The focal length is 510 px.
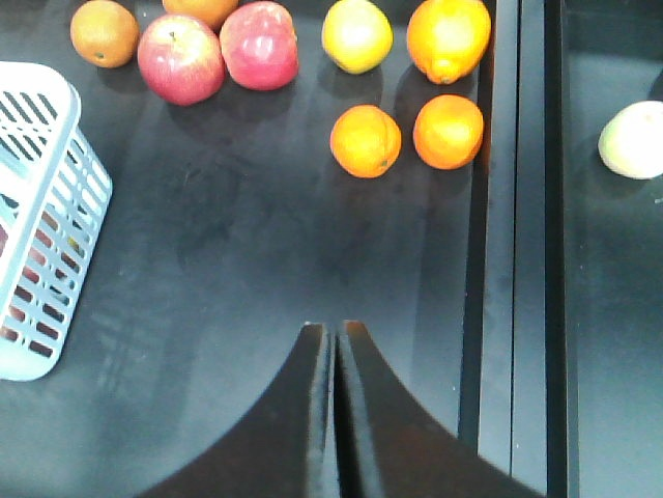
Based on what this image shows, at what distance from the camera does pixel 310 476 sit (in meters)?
0.062

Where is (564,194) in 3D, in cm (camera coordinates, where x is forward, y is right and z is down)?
(50.7, 22.6, -3.8)

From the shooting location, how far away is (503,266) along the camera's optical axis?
0.449 metres

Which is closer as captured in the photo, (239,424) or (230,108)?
(239,424)

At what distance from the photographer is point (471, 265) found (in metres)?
0.503

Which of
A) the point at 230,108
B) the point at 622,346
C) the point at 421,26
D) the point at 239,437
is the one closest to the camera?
the point at 239,437

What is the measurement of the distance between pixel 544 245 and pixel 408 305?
13.6 centimetres

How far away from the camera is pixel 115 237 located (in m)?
0.545

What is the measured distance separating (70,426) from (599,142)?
0.592 metres

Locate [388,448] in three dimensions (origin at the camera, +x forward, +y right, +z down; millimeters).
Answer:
(69, 7, 29)

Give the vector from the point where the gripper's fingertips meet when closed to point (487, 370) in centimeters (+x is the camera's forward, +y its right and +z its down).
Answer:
(29.3, 12.3, 8.0)

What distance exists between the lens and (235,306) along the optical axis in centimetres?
50.9

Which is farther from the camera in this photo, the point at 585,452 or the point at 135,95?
the point at 135,95

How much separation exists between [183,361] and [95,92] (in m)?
0.360

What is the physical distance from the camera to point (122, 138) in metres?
0.602

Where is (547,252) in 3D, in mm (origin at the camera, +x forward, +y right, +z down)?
(499, 207, 19)

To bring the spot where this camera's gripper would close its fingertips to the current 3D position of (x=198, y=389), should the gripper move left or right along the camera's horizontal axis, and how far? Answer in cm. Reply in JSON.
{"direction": "left", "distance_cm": 12.4}

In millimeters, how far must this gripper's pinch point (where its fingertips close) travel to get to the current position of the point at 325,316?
385

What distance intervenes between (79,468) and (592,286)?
50.1 centimetres

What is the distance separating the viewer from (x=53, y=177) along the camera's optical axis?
42.3 cm

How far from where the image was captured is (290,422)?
7.6 cm

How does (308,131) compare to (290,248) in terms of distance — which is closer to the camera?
(290,248)

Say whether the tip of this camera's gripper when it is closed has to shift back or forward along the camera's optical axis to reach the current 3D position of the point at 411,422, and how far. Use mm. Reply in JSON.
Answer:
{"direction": "back", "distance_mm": 44}

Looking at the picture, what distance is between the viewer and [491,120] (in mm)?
514

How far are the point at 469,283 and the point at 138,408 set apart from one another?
0.329 m

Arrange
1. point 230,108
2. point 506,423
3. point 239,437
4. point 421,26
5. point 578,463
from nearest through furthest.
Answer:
point 239,437
point 506,423
point 578,463
point 421,26
point 230,108

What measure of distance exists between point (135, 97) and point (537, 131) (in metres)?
0.461
